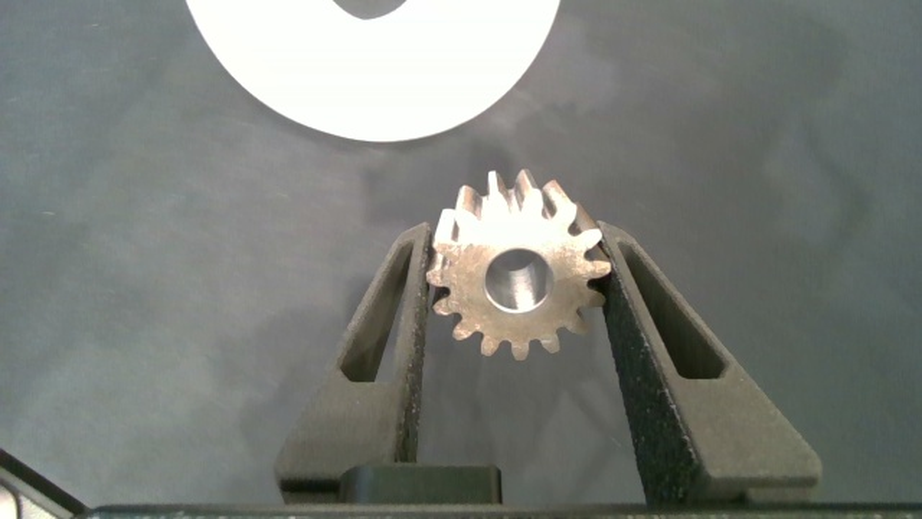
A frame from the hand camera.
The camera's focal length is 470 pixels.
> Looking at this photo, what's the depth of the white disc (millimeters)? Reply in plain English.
Depth: 181 mm.
